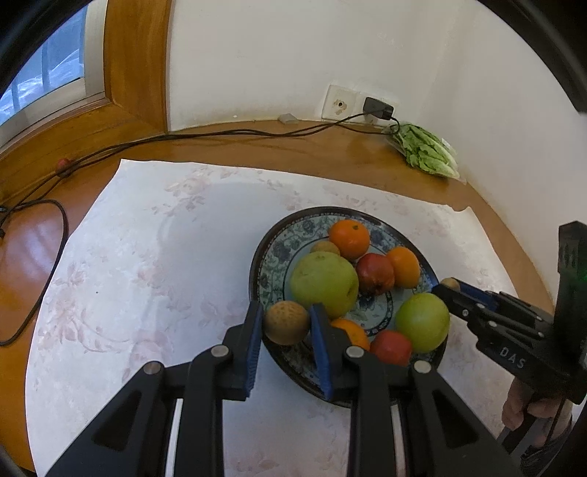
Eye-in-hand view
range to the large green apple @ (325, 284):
5 inches
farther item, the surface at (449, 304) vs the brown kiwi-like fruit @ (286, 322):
The surface at (449, 304)
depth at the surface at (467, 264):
9 inches
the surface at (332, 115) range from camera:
17 inches
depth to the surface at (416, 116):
22 inches
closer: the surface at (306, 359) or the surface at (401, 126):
The surface at (306, 359)
